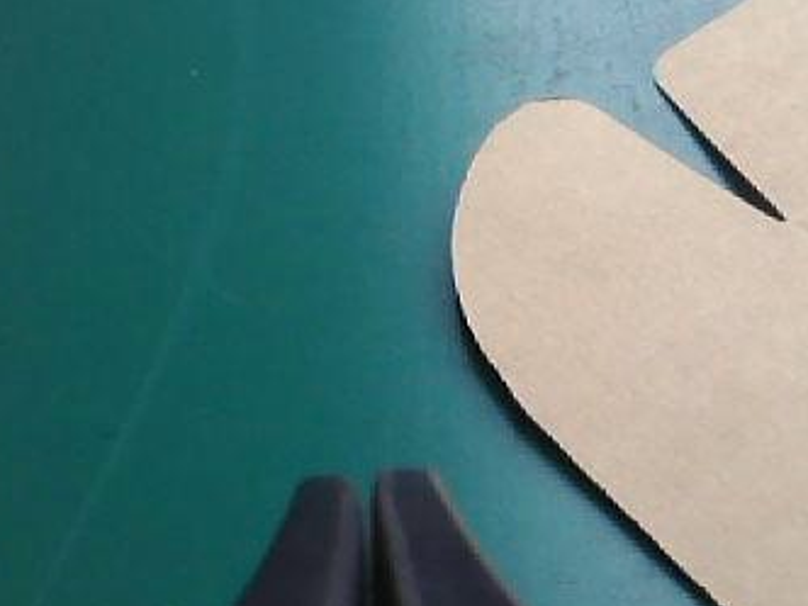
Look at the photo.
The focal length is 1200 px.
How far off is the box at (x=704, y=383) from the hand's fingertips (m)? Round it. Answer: about 0.22 m
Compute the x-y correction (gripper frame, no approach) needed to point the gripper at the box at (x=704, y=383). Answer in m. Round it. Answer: 0.09 m right, 0.07 m down
